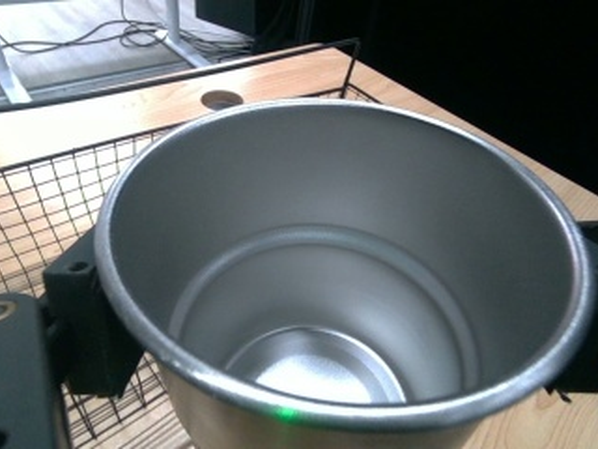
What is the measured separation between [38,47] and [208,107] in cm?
184.2

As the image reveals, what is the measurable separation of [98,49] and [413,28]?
1.447 meters

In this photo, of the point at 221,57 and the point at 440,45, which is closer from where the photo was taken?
the point at 440,45

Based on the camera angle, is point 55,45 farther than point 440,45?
Yes

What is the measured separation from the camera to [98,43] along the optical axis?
1906 millimetres

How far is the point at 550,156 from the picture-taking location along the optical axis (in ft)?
3.348

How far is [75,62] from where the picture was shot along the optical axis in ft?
5.748

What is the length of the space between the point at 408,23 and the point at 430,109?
88.6 cm

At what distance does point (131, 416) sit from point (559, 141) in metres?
1.104

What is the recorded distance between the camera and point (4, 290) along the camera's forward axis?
263 millimetres

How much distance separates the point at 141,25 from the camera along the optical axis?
210.6 cm

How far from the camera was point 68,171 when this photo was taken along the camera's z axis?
349 millimetres

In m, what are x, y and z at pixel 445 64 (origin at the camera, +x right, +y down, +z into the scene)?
(0.428, -0.467, 1.184)

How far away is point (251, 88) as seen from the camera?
499mm

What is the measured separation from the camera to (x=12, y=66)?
1.662 metres

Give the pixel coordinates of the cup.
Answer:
(339,281)

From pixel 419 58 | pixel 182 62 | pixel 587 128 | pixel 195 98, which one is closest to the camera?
pixel 195 98

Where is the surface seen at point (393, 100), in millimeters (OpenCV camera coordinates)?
(123, -162, 529)
